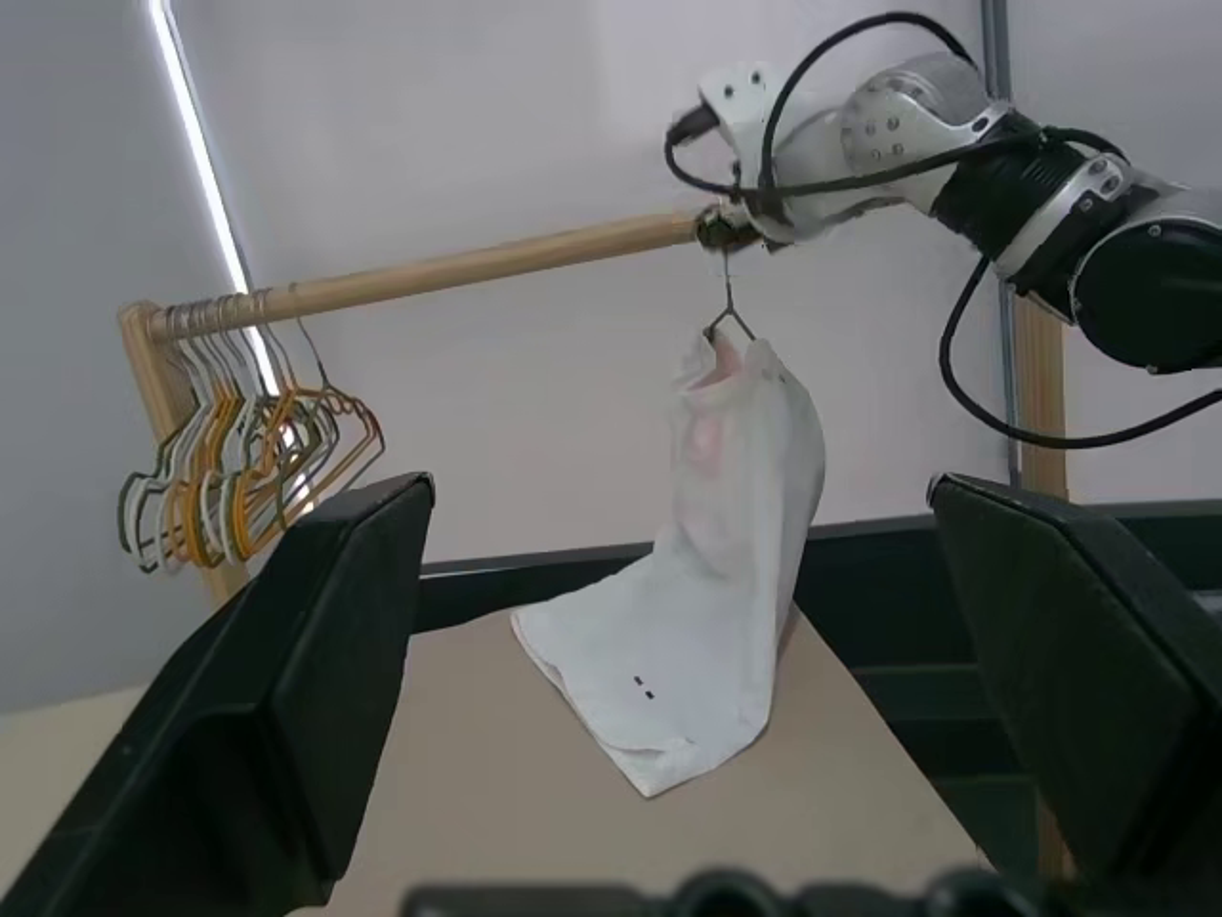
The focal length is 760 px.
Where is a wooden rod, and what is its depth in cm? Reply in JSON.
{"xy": [642, 234], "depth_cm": 66.1}
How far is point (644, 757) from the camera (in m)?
0.463
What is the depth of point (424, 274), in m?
0.677
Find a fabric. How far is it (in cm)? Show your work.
Position in the image: (659, 654)
Edges: (594, 736), (814, 407)
Apparent span = √((814 − 594)² + (736 − 407)²) = 396 px
True span ≈ 28.6 cm
Depth = focal length × true span / apparent span = 760 × 28.6 / 396 = 54.9 cm
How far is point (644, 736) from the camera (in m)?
0.481
